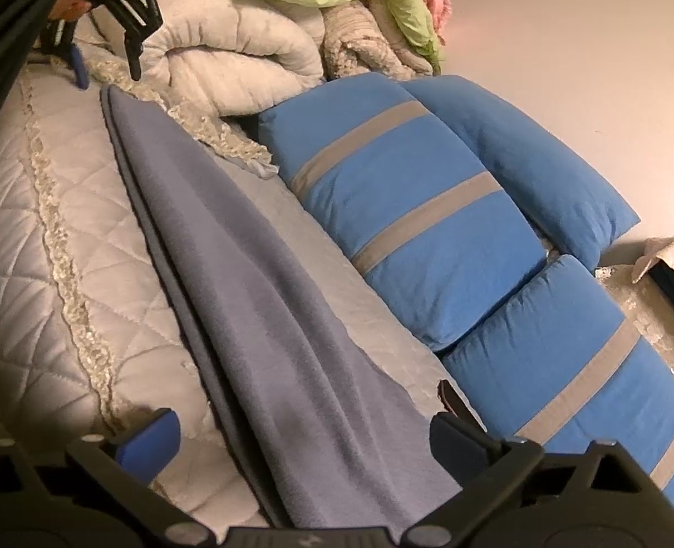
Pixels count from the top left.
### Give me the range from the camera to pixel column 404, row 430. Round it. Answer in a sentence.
As far as I can tell, pixel column 404, row 430 is 26 centimetres from the camera.

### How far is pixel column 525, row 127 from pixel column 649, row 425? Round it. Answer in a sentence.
Pixel column 649, row 425 lies at a distance from pixel column 525, row 127 of about 67 centimetres.

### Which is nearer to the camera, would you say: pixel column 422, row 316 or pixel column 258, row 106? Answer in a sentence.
In this photo, of pixel column 422, row 316 and pixel column 258, row 106, the one closer to the camera is pixel column 422, row 316.

